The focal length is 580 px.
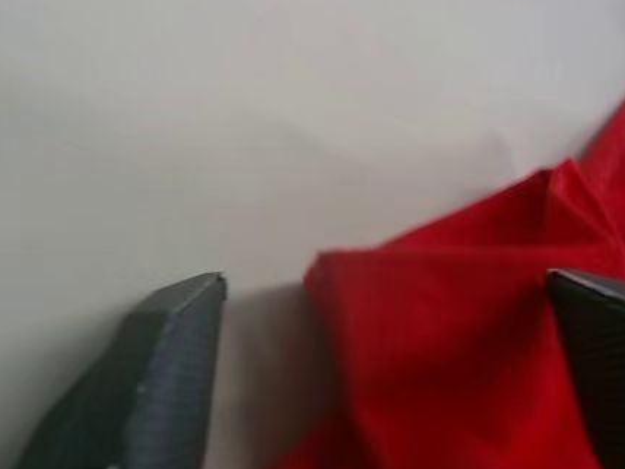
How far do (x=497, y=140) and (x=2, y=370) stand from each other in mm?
130

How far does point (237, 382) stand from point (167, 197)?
1.29 inches

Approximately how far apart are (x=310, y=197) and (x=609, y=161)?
120 millimetres

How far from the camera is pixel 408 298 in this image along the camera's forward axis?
3.82 inches

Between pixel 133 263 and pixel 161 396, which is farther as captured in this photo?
pixel 133 263

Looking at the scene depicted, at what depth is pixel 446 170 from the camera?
0.14m

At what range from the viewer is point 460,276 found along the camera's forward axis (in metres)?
0.10

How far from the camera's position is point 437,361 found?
9.5 centimetres

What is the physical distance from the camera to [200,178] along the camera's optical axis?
0.330ft

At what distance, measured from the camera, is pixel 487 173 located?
0.15 meters

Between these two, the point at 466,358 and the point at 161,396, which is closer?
the point at 161,396

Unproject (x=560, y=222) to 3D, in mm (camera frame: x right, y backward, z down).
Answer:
(57, -132, -3)

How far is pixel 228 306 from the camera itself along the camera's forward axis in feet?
0.32

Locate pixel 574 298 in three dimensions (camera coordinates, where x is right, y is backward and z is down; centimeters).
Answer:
(4.1, -8.9, 1.0)

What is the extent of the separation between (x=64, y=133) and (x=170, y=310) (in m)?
0.03

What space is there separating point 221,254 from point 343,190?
0.107ft

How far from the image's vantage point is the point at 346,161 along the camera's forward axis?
0.400 ft

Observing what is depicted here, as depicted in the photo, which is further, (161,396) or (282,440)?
(282,440)

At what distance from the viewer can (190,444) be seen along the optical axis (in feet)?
0.24

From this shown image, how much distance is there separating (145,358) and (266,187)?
4.9cm

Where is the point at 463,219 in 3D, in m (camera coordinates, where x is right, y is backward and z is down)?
(0.035, -0.135, -0.003)
